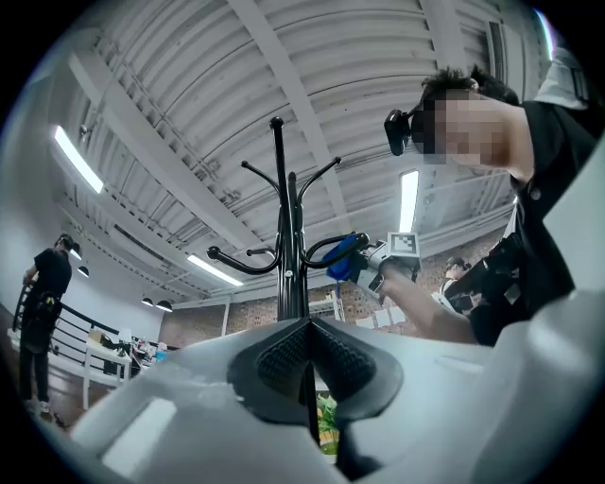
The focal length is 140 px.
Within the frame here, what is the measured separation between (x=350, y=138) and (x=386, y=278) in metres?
1.719

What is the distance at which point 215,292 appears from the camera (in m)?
3.787

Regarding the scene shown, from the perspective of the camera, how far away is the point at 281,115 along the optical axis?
1.138 meters

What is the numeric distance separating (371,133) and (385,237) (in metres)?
2.066

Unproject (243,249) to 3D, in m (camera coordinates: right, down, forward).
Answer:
(-1.092, 0.055, 2.228)

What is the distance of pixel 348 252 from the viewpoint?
0.204 m

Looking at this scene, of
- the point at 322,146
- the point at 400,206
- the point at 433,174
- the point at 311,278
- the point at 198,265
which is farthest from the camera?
the point at 311,278

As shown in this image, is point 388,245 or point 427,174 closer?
point 388,245

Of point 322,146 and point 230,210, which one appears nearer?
point 322,146

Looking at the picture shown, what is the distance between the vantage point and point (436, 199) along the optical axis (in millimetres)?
1885

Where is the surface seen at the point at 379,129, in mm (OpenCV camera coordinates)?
(801, -1327, 1259)

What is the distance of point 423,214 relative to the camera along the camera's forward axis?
228.3 centimetres

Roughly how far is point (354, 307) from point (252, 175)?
276.8 cm

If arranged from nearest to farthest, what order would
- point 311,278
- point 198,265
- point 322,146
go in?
point 322,146 < point 198,265 < point 311,278

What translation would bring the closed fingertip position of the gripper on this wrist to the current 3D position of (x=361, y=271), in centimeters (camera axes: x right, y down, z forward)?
(10.8, 0.4, 19.2)

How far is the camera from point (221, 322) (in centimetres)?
332.0

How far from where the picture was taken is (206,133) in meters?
1.133

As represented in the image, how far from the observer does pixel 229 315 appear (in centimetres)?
343.8

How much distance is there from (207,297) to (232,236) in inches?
134.54

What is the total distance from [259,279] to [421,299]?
10.905 ft

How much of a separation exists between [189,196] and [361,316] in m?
3.255

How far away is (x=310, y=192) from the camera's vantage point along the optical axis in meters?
1.917

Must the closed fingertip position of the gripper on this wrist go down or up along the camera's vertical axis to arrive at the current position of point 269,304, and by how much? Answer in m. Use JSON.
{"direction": "down", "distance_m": 1.372}

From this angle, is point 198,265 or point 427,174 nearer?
point 427,174

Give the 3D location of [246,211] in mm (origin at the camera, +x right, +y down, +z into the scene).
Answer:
(-981, -538, 2070)

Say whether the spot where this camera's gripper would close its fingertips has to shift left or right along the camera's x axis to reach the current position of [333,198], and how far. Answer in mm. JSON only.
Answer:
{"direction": "right", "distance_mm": 290}

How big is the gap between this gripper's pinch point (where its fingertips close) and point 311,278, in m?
3.183
